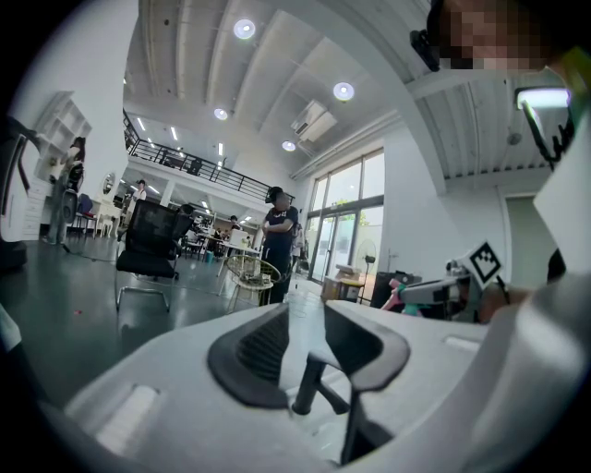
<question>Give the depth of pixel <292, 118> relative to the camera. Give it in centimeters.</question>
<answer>The depth is 441.2 cm.</answer>
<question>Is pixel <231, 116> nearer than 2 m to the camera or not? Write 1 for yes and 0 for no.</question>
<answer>0</answer>
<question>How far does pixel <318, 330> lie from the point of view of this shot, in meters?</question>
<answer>1.462 m from the camera.</answer>
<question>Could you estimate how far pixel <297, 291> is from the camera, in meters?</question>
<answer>Depth: 3.055 m.</answer>
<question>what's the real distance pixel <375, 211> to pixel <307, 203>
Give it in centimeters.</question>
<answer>Close to 294.9 cm.</answer>
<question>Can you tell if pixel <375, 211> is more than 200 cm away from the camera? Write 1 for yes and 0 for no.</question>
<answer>1</answer>
